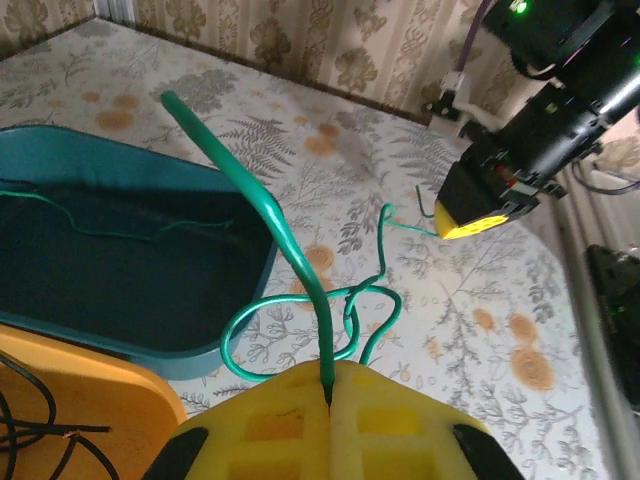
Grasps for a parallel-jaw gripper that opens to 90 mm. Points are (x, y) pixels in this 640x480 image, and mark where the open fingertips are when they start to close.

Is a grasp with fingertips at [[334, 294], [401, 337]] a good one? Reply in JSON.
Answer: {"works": true}

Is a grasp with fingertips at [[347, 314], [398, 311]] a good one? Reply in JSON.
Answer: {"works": false, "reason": "too_narrow"}

